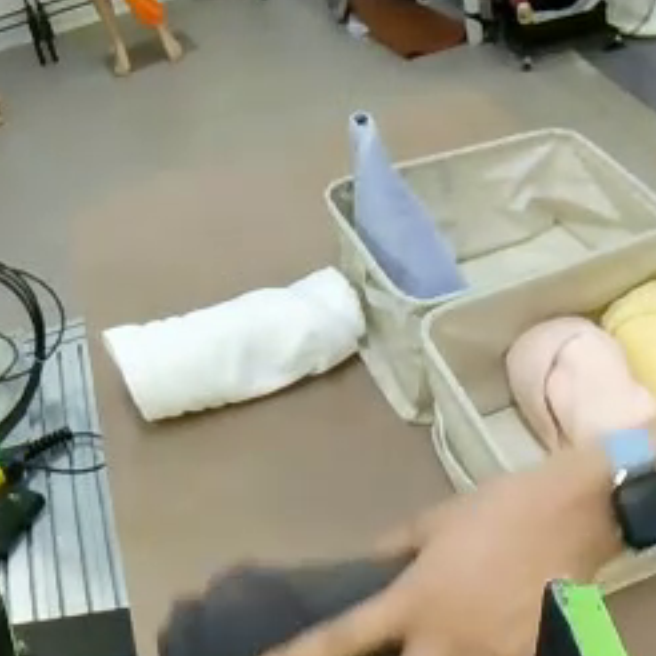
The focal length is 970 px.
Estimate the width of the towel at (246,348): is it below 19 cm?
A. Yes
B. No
A
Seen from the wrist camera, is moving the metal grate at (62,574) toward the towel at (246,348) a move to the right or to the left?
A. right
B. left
A
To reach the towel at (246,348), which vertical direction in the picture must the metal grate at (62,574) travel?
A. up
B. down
A
